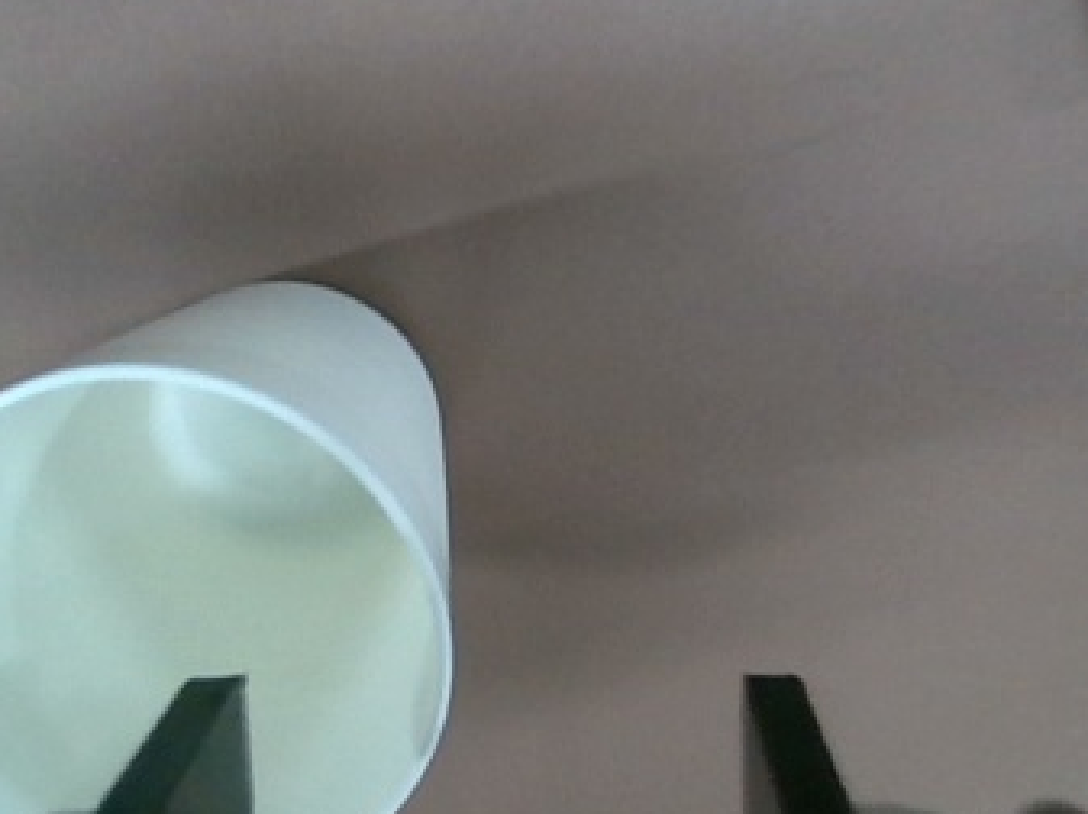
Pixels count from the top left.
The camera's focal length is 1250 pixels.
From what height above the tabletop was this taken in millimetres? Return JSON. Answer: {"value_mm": 223}
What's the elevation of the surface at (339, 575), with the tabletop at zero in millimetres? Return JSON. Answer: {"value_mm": 18}
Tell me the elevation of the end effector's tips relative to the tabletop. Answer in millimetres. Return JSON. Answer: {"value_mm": 78}
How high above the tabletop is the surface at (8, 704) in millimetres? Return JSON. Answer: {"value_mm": 63}
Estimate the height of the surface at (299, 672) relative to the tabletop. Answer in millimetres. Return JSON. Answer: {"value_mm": 38}
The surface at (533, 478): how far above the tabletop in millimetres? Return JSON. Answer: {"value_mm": 0}
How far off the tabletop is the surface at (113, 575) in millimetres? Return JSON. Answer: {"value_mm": 30}
